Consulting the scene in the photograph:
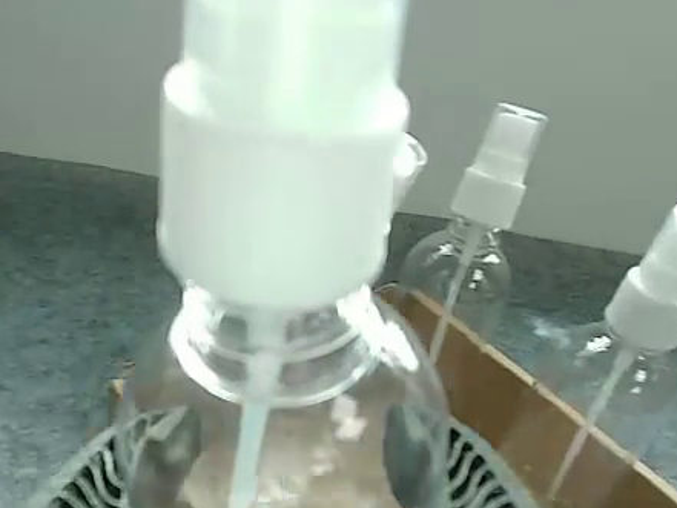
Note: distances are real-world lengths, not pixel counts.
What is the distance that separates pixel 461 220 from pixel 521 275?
21.8cm

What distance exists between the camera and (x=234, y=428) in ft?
0.264

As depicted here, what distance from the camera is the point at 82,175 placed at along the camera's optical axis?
435mm

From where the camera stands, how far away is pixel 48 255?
359 millimetres

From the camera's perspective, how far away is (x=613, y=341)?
0.226 meters

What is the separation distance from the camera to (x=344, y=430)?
3.28 inches

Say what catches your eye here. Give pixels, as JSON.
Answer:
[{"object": "box", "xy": [513, 404]}]

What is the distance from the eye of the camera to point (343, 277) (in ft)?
0.240

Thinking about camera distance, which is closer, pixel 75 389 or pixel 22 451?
pixel 22 451

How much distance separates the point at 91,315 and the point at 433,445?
0.268 meters

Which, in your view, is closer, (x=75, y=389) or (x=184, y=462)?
(x=184, y=462)

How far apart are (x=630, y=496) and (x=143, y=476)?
230 mm

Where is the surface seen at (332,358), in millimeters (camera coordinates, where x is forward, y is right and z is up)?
(82, -1, -12)

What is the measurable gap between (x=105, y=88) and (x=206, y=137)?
42.4 cm

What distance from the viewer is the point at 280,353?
78 millimetres

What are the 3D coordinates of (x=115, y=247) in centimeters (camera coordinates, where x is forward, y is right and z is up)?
(37.8, -12.3, 0.3)

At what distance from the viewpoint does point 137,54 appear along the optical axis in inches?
17.46

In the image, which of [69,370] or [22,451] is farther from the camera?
[69,370]
